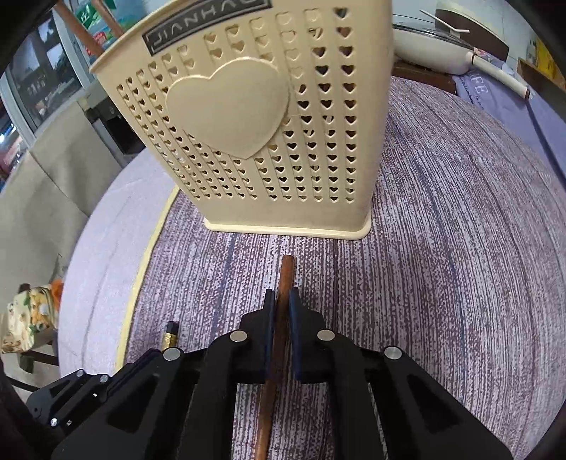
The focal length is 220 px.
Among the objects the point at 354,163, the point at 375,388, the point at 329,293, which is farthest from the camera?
the point at 329,293

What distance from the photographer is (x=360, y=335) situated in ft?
0.361

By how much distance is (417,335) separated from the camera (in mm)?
101

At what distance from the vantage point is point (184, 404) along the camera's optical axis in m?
0.054

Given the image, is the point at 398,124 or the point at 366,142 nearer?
the point at 366,142

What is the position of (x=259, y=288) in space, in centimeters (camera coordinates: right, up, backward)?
(-1.5, -3.3, -13.9)

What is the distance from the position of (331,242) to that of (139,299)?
164mm

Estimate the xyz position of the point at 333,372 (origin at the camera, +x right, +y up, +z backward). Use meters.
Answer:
(0.017, -0.044, -0.061)

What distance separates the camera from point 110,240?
0.676ft

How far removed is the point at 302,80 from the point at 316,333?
3.84 inches

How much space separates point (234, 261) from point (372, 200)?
11.6 centimetres

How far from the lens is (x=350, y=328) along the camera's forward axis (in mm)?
114

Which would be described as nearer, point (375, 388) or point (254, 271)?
point (375, 388)

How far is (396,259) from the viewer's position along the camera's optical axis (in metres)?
0.129

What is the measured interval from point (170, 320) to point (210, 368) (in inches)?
3.83

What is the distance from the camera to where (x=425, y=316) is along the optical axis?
0.105 m

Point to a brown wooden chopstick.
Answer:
(279, 318)

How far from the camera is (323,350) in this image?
73mm
